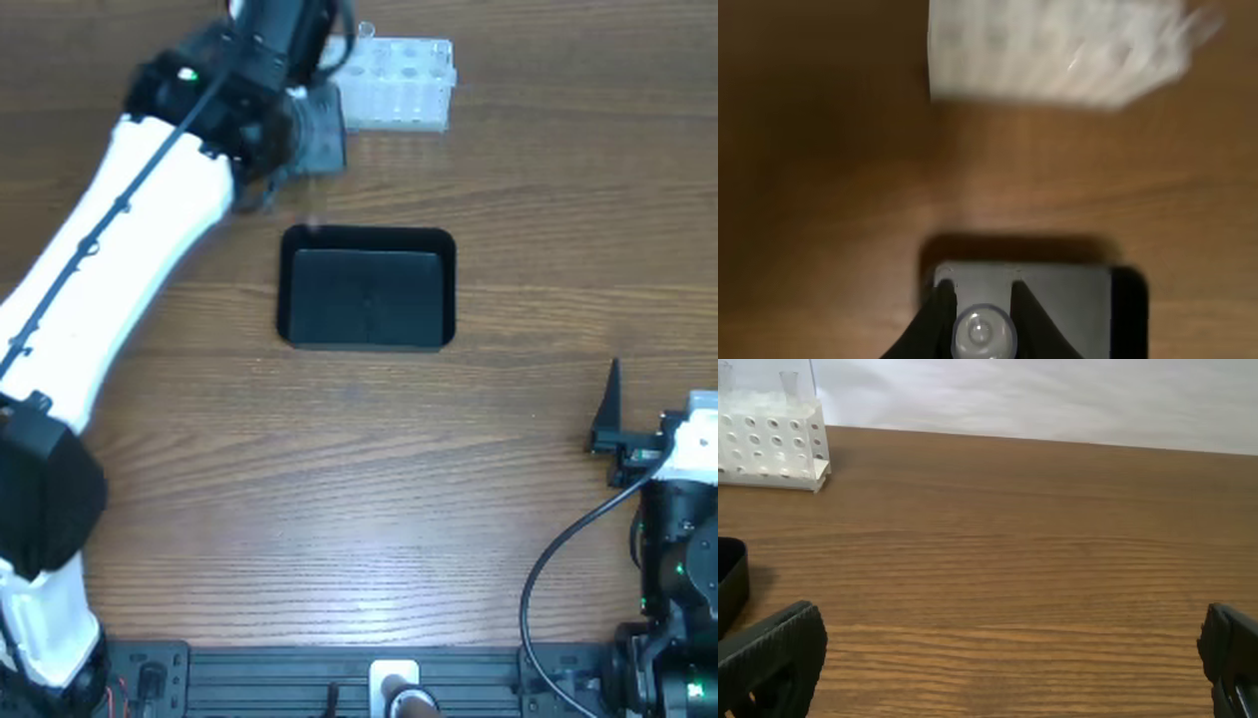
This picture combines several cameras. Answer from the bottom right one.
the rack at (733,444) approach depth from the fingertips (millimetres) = 310
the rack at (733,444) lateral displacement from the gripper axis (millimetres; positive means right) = -297
